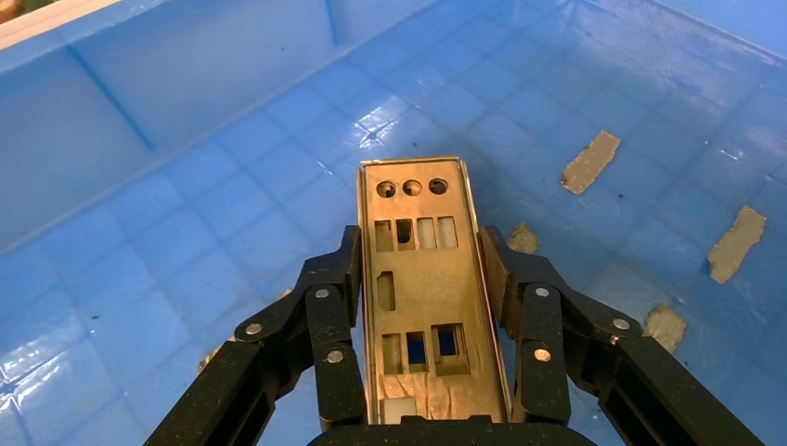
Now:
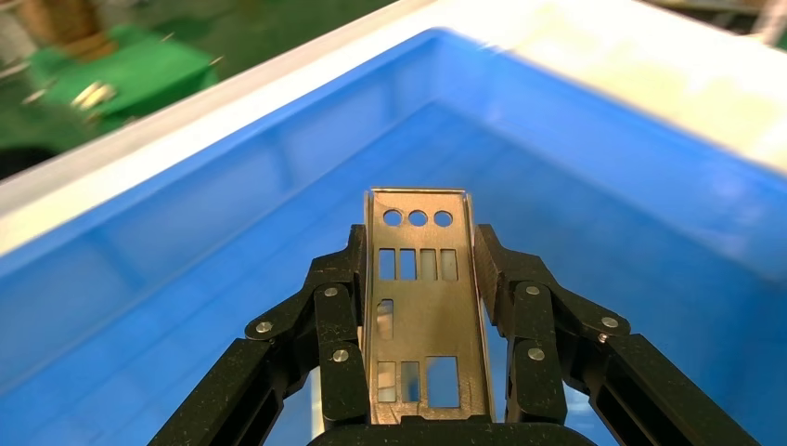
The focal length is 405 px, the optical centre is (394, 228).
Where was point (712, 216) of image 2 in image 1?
out of view
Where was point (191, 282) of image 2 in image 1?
[214, 148]
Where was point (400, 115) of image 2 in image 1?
out of view
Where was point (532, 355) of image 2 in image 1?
on the gripper
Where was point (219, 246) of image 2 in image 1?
[249, 109]
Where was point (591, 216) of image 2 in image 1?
[761, 84]
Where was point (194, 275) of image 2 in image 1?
[218, 141]
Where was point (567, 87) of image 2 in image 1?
out of view
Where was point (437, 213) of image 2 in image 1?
moved
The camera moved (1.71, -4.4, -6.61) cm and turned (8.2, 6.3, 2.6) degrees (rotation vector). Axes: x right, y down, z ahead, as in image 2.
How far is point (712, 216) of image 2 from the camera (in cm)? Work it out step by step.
In image 1: out of view, so can't triangulate
Depth by eye ≈ 28.9 cm
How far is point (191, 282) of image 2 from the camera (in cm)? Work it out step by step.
In image 1: (214, 148)
Lens distortion: small
Without the rotation = (214, 148) rotated by (-8.2, -6.3, -2.6) degrees = (159, 214)
Shift in y = 214 - 282 = -68 px
Pixels from centre = 214 - 228 = -14 px
Depth = (focal length · move down - pixels from centre · move ahead) / shift = (405 · (-4.4) - (-14) · (-6.61)) / (-68) = (-1782 - 92.54) / (-68) = -1874.54 / (-68) = 27.6 cm
